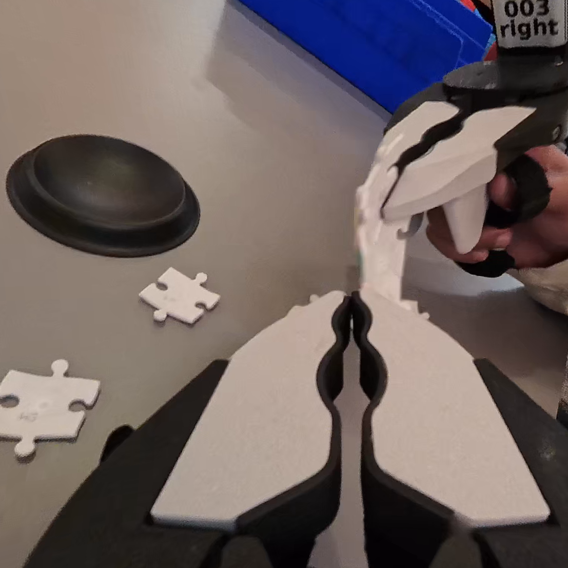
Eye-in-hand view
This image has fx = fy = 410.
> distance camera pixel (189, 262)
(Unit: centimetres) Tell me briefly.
24.5 cm from the camera.
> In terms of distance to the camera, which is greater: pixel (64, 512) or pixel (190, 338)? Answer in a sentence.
It's pixel (190, 338).
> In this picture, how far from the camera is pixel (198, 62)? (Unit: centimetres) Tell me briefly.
40.1 cm from the camera.
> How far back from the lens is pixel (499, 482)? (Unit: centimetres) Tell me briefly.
Around 5.9 cm.
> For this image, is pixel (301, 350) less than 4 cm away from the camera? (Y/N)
N
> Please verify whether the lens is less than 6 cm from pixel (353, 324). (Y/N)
N
